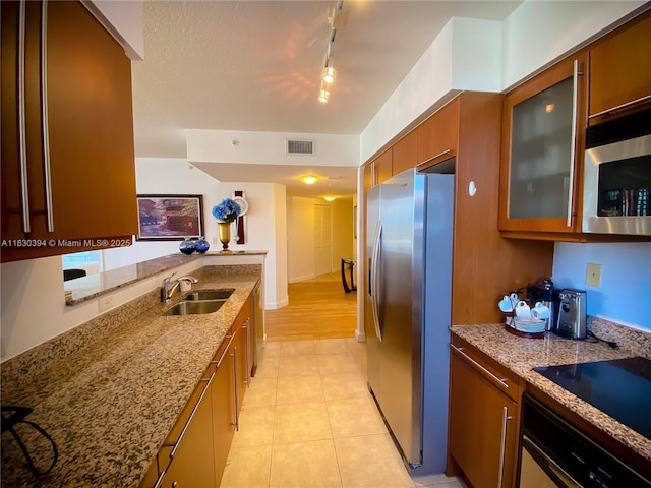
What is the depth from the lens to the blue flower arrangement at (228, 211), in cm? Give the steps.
Opposite edges: (211, 210), (241, 210)
Real span across the line of sight ~ 32.6 cm
Span in pixels = 241 - 211 = 30 px
Focal length ~ 270 px
Distance = focal length * real span / span in pixels = 270 * 32.6 / 30 = 293.4 cm
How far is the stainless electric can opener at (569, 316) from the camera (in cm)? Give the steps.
Opposite edges: (575, 289), (570, 339)
Real span across the line of sight ~ 25.5 cm
Span in pixels = sqrt((575 - 570)**2 + (339 - 289)**2) = 50 px
Distance = focal length * real span / span in pixels = 270 * 25.5 / 50 = 137.7 cm
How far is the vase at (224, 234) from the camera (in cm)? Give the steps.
Opposite edges: (224, 221), (224, 251)
Real span across the line of sight ~ 34.6 cm
Span in pixels = 251 - 221 = 30 px
Distance = focal length * real span / span in pixels = 270 * 34.6 / 30 = 311.4 cm
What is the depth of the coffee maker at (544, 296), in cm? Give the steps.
Opposite edges: (527, 286), (555, 331)
Real span across the line of sight ~ 28.9 cm
Span in pixels = sqrt((555 - 527)**2 + (331 - 286)**2) = 53 px
Distance = focal length * real span / span in pixels = 270 * 28.9 / 53 = 147.2 cm
